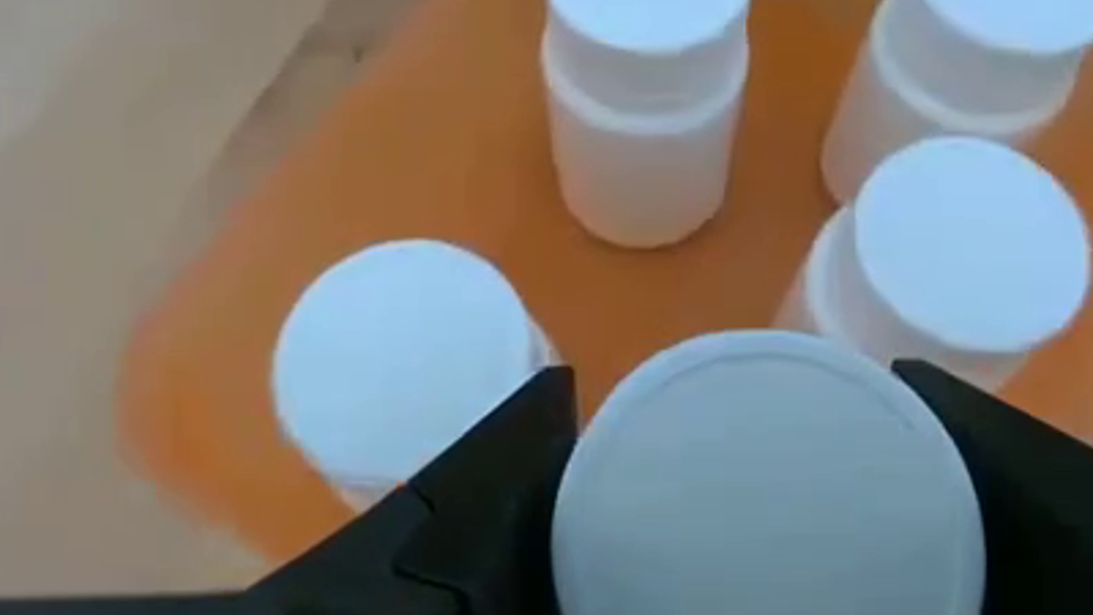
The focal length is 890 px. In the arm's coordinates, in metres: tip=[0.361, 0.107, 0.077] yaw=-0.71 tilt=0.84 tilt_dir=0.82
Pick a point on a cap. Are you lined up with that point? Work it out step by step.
Cap: pixel (771, 517)
Where the gripper would land, going straight down: (725, 393)
Offset right in the image ≈ -0.001 m
Offset up in the image ≈ -0.021 m
Image right, in the arm's axes = (cos(yaw), sin(yaw)) = (cos(-0.71), sin(-0.71)) = (0.758, -0.652)
Image up, in the arm's axes = (-sin(yaw), cos(yaw)) = (0.652, 0.758)
Move = offset right · image right + offset up · image up = -0.001 · (0.758, -0.652) + (-0.021) · (0.652, 0.758) = (-0.014, -0.015) m
New position = tip + move = (0.361, 0.107) + (-0.014, -0.015) = (0.347, 0.092) m
Distance to move = √((-0.014)² + (-0.015)²) = 0.021 m
Lined up (within 0.02 m)? 0.021 ≥ 0.02, so no
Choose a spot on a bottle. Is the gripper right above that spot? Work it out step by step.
Bottle: pixel (405, 367)
Where the gripper would land, going straight down: (725, 393)
Offset right in the image ≈ -0.043 m
Offset up in the image ≈ 0.008 m
Image right, in the arm's axes = (cos(yaw), sin(yaw)) = (cos(-0.71), sin(-0.71)) = (0.758, -0.652)
Image up, in the arm's axes = (-sin(yaw), cos(yaw)) = (0.652, 0.758)
Move = offset right · image right + offset up · image up = -0.043 · (0.758, -0.652) + 0.008 · (0.652, 0.758) = (-0.027, 0.034) m
New position = tip + move = (0.361, 0.107) + (-0.027, 0.034) = (0.334, 0.141) m
Distance to move = √((-0.027)² + 0.034²) = 0.043 m
Lined up (within 0.02 m)? 0.043 ≥ 0.02, so no
